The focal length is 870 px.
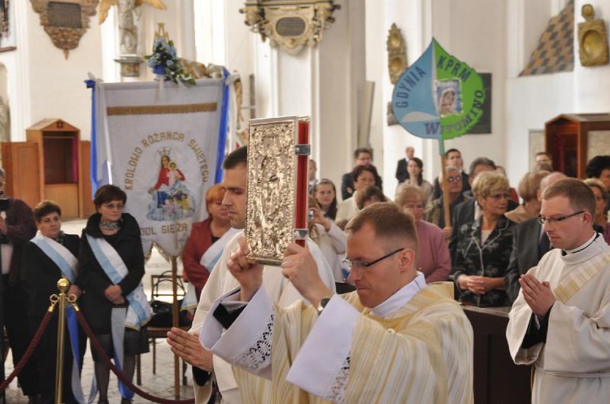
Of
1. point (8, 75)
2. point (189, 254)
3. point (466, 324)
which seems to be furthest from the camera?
point (8, 75)

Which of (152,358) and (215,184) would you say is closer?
(215,184)

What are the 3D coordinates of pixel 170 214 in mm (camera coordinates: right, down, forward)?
(-1077, 98, 6934)

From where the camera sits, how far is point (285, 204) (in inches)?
103

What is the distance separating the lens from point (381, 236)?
2.69m

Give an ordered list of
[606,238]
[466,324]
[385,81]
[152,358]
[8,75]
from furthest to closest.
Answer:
1. [8,75]
2. [385,81]
3. [152,358]
4. [606,238]
5. [466,324]

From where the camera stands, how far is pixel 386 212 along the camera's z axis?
8.95ft

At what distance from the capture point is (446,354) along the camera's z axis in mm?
2564

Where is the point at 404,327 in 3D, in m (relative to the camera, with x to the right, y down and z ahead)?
(0.31, 0.39, 2.66)

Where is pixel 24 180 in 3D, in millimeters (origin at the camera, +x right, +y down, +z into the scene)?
(-6892, -520, 21312)

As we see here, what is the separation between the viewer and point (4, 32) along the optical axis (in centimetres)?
2419

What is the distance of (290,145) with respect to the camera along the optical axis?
2625 mm

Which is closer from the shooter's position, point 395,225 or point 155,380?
point 395,225

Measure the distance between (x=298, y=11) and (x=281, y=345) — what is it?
9.71 m

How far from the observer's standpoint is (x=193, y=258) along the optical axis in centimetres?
650

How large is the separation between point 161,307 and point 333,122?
20.0ft

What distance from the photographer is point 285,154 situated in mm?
2650

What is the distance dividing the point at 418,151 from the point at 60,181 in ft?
35.8

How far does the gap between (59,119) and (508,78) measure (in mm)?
11586

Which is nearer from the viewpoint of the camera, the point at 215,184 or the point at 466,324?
the point at 466,324

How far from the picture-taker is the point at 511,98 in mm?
17172

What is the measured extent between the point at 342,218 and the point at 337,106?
454 centimetres

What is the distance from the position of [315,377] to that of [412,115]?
5.87 metres
